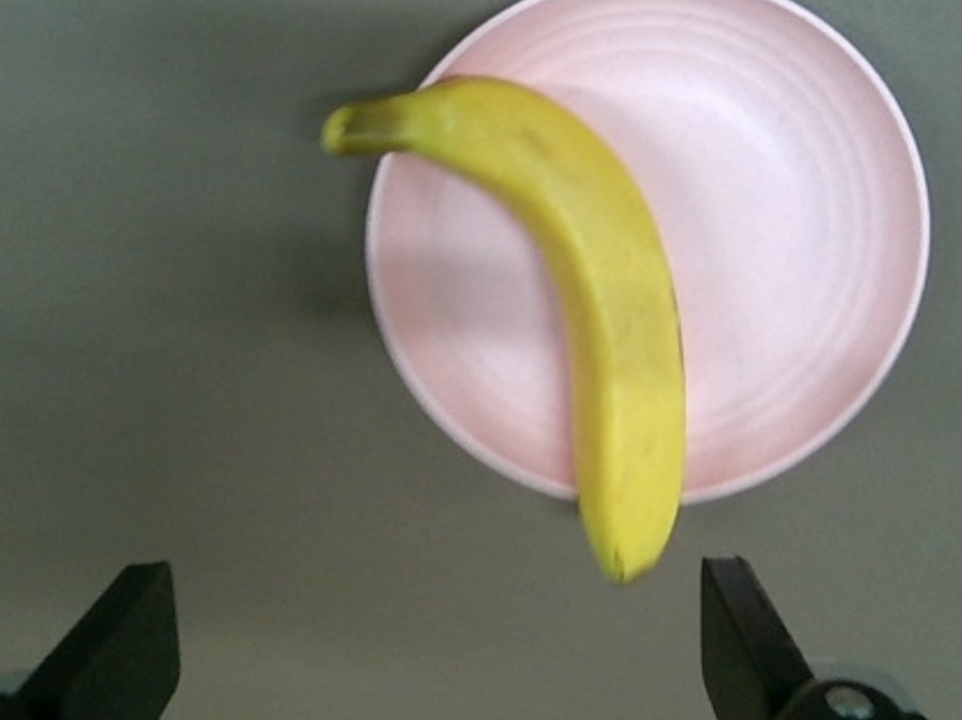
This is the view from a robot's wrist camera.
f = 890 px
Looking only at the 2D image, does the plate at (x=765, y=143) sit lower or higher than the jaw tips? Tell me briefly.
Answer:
In the 2D image, the plate at (x=765, y=143) appears higher than the jaw tips.
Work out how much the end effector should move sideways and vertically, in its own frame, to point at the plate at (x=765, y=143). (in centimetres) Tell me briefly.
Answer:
Go 10.7cm right and 8.0cm up.
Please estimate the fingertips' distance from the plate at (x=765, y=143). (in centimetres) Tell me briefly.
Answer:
The plate at (x=765, y=143) lies roughly 21.0cm from the fingertips.
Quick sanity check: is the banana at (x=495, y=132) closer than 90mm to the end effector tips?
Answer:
nope
